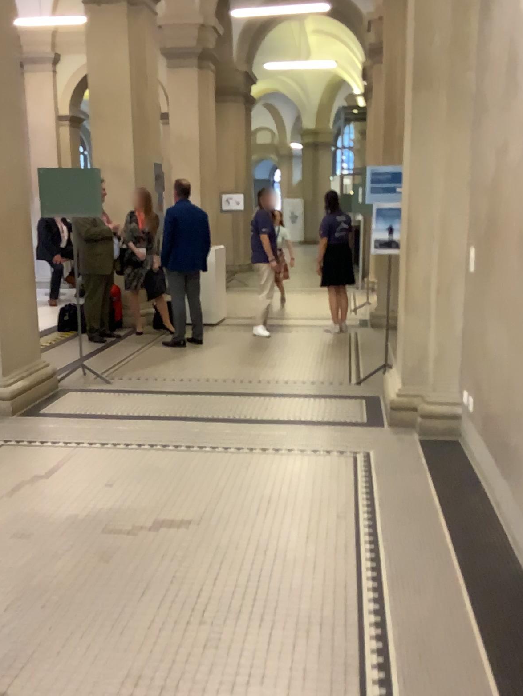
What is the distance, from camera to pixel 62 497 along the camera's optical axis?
11.9 feet

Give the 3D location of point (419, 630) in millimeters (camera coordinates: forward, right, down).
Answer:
(2492, 553, 992)

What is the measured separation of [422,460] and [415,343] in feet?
3.15

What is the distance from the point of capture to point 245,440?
456cm

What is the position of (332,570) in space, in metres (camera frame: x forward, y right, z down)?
(2.89, 0.29, 0.91)

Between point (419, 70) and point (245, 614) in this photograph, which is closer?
point (245, 614)

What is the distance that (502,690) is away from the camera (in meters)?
2.18

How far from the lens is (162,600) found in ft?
8.82

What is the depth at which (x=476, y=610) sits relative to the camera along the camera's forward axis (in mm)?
2620

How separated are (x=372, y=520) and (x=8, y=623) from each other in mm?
1652

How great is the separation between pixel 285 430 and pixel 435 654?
8.06 feet

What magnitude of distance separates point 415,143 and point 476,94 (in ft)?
2.26

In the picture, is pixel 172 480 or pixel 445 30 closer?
pixel 172 480

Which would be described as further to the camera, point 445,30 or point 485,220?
point 445,30

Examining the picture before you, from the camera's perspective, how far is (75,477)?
391cm

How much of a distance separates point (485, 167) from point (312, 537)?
7.19 ft

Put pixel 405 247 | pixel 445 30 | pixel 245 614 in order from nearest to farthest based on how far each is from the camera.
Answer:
1. pixel 245 614
2. pixel 445 30
3. pixel 405 247

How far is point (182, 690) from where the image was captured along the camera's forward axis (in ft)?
7.19

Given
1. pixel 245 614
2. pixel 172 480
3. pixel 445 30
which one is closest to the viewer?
pixel 245 614

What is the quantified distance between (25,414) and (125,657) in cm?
287

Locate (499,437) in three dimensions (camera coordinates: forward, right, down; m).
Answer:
(3.46, 1.16, 0.44)

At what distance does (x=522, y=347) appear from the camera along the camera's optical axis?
9.47 ft

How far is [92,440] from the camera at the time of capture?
450 cm
